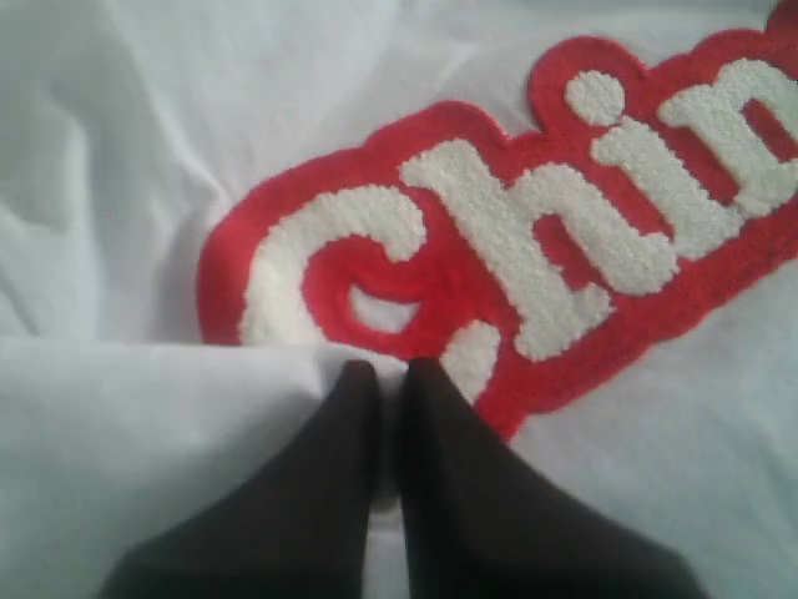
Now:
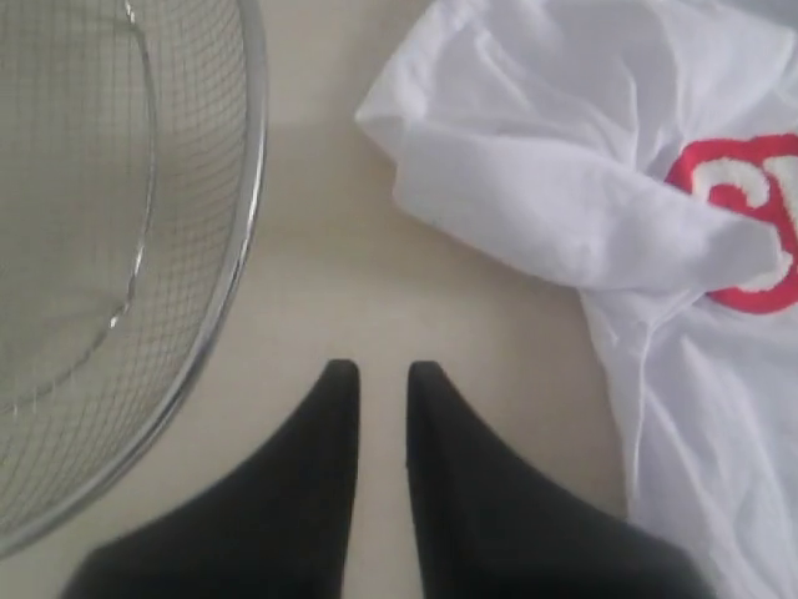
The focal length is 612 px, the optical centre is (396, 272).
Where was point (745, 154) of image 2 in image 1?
[362, 169]
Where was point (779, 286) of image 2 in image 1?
[489, 398]
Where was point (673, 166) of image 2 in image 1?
[210, 251]
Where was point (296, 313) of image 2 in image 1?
out of view
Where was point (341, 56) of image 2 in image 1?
out of view
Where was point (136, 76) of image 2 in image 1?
out of view
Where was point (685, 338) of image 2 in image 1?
out of view
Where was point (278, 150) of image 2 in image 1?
out of view
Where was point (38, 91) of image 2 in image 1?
out of view
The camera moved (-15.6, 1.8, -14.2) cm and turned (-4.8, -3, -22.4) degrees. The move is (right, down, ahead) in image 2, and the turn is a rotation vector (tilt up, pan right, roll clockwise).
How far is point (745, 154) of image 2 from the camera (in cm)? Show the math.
In image 1: (362, 169)
Lens distortion: small
Without the rotation = (362, 169) rotated by (4.8, 3, 22.4) degrees = (446, 118)
Disparity in x = 446 − 745 = -299 px
Pixels from centre = 446 − 396 = 50 px
Depth = (focal length × move right − pixels from centre × move ahead) ÷ disparity = (612 × (-15.6) − 50 × (-14.2)) ÷ (-299) = (-9547.2 − (-710)) ÷ (-299) = -8837.2 ÷ (-299) = 29.6 cm
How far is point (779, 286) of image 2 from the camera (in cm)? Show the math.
In image 1: (489, 398)
Lens distortion: small
Without the rotation = (489, 398) rotated by (4.8, 3, 22.4) degrees = (475, 379)
Disparity in x = 475 − 779 = -304 px
Pixels from centre = 475 − 396 = 79 px
Depth = (focal length × move right − pixels from centre × move ahead) ÷ disparity = (612 × (-15.6) − 79 × (-14.2)) ÷ (-304) = (-9547.2 − (-1121.8)) ÷ (-304) = -8425.4 ÷ (-304) = 27.7 cm
